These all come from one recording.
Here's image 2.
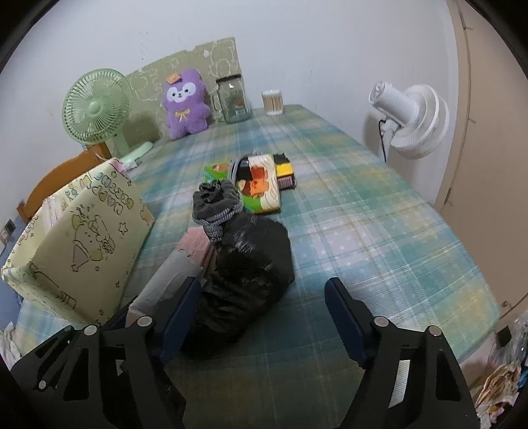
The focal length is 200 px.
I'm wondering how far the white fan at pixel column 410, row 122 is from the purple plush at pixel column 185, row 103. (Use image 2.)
27.2 inches
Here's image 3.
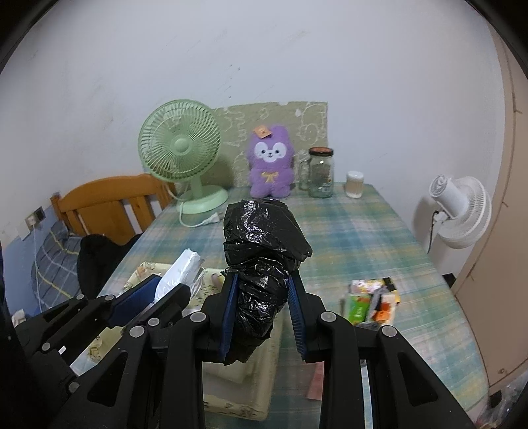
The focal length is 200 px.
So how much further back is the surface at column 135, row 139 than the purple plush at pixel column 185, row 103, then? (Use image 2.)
4.8 inches
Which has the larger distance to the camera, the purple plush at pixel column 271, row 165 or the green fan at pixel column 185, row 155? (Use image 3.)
The purple plush
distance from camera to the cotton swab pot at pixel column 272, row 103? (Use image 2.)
19.3 inches
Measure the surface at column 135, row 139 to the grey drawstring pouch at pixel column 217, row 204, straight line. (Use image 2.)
27.5 inches
